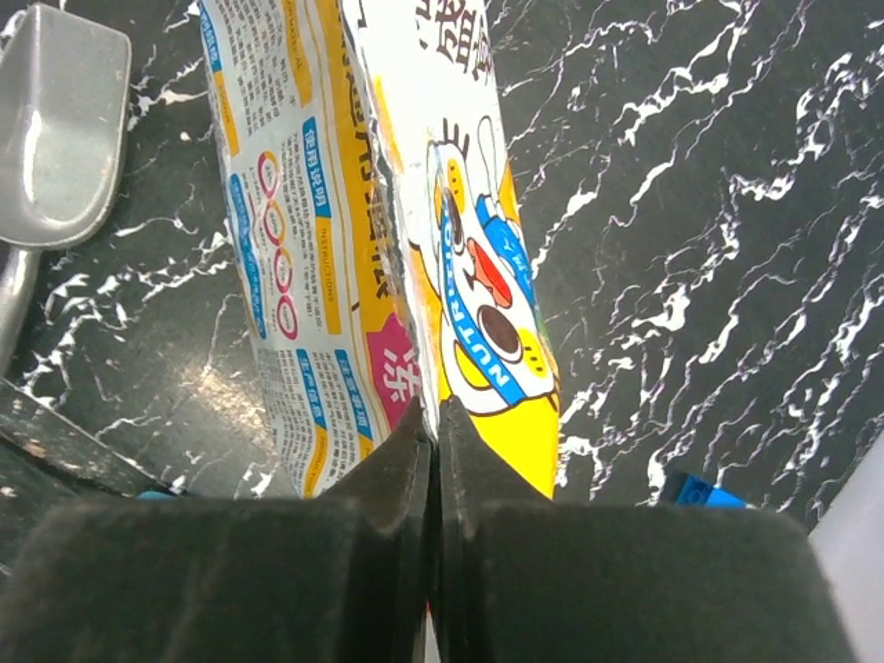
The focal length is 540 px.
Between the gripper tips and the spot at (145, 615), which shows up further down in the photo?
The spot at (145, 615) is further down in the photo.

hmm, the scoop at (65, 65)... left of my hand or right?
Should be left.

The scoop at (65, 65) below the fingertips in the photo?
No.

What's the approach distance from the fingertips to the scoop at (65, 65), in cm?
Around 24.9 cm forward.

